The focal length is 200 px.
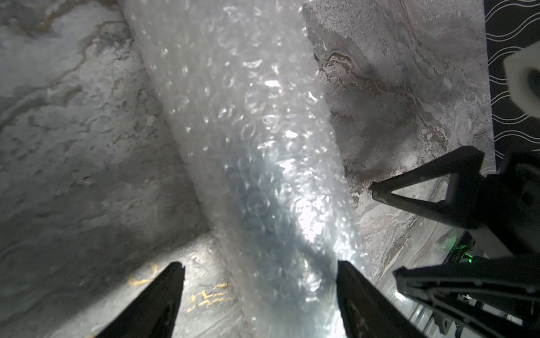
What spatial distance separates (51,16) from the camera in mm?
82

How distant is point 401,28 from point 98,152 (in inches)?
11.94

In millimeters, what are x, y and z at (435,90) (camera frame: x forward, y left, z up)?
(282, -226, 101)

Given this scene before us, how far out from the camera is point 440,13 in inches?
11.11

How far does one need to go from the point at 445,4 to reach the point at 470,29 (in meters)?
0.10

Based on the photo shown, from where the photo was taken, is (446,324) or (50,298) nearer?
(50,298)

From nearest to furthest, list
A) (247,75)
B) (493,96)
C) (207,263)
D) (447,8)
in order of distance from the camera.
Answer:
(247,75), (207,263), (447,8), (493,96)

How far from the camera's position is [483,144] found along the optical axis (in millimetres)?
404

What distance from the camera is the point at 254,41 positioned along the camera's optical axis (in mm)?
80

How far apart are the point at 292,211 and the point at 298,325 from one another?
1.99 inches

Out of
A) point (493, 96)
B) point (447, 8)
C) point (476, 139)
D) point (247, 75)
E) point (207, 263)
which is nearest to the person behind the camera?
point (247, 75)

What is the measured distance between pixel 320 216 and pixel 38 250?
12.7 centimetres

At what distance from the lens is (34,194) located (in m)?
0.08

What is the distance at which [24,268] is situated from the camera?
3.25 inches

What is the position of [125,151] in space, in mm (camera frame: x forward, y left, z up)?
(99, 74, 8)

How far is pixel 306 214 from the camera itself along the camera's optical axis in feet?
0.32

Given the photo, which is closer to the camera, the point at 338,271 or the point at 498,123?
the point at 338,271

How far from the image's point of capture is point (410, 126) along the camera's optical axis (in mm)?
250

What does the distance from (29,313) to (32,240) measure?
30mm

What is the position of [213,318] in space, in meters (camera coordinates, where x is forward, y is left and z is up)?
(0.129, 0.036, -0.088)

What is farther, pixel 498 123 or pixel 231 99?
pixel 498 123

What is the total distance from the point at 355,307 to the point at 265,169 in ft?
0.21

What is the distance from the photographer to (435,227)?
30.3 centimetres
